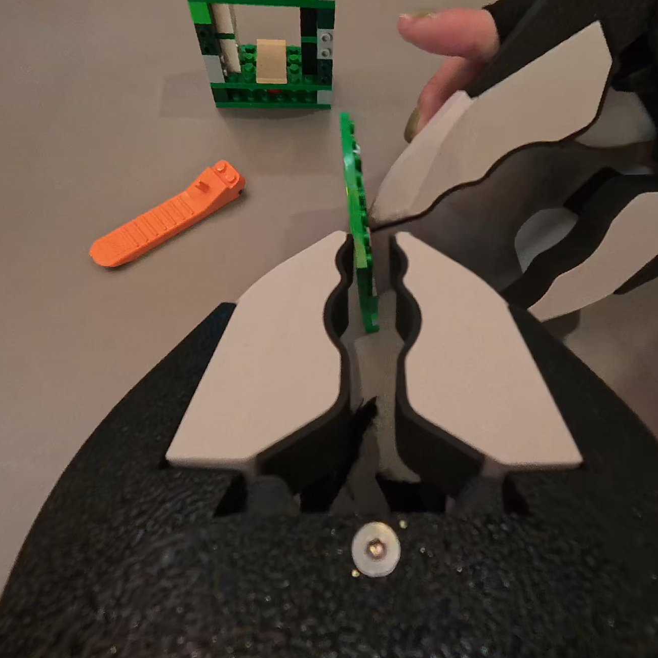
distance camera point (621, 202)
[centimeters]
Point (621, 202) sits about 12.4 centimeters away.
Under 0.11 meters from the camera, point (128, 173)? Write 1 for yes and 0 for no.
0
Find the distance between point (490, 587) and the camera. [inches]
Its depth is about 2.0 inches.
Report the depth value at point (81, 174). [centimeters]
It's roughly 20.1 centimeters from the lens.
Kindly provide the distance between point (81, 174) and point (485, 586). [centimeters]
I get 22.9 centimeters.
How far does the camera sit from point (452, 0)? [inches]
I'd say 10.1 inches.
